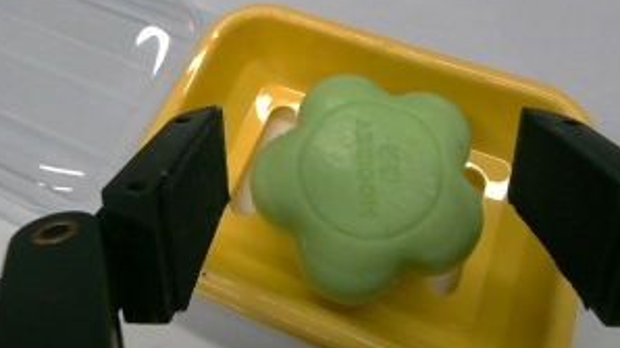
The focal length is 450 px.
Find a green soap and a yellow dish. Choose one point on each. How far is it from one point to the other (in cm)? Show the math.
Green soap: pixel (363, 188), depth ≈ 11.8 cm
Yellow dish: pixel (498, 324), depth ≈ 13.1 cm
Difference across the image ≈ 5.8 cm
Depth difference = 13.1 − 11.8 = 1.3 cm
Distance = √(difference across the image² + depth difference²) = √(5.8² + 1.3²) = 5.9 cm
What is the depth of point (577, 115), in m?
0.14
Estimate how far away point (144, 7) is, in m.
0.20
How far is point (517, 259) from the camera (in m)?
0.14
